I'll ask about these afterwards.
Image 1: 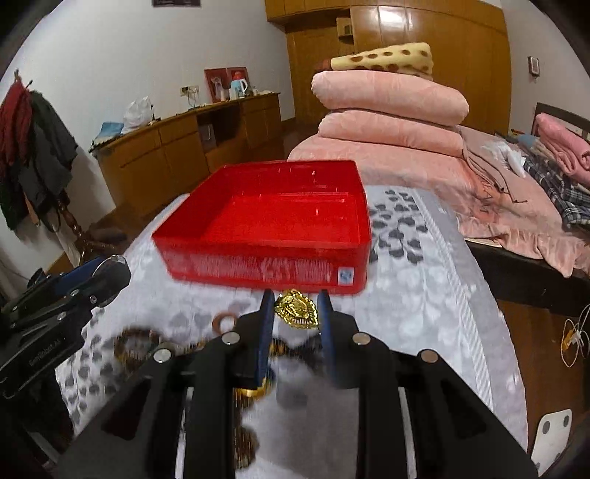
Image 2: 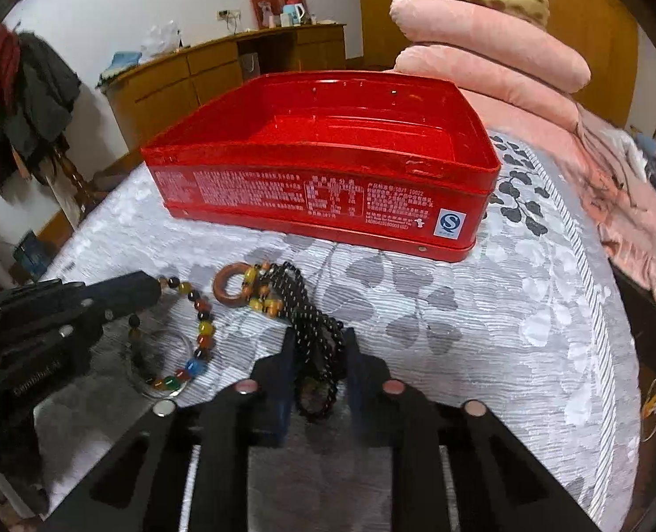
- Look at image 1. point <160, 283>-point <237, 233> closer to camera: point <160, 283>
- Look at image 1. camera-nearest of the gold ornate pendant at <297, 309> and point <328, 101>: gold ornate pendant at <297, 309>
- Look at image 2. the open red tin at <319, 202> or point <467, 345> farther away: open red tin at <319, 202>
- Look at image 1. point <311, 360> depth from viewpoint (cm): 17
